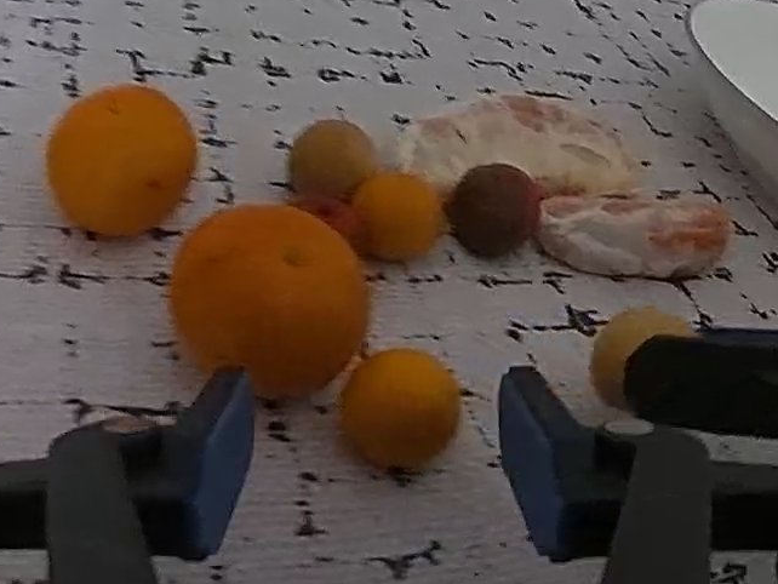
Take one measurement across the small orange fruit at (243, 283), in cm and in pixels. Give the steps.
Real size ≈ 4.2 cm
Edges: (178, 252), (362, 342)
Size in the image = √((362 − 178)² + (342 − 252)²) = 205 px
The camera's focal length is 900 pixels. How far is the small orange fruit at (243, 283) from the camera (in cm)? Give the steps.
Distance from the camera = focal length × real size / size in the image = 900 × 4.2 / 205 = 18.4 cm
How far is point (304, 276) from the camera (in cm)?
17.8
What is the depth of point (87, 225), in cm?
21.2
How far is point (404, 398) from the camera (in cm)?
17.7
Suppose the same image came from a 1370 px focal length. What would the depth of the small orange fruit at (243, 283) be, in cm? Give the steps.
Distance from the camera = focal length × real size / size in the image = 1370 × 4.2 / 205 = 28.1 cm
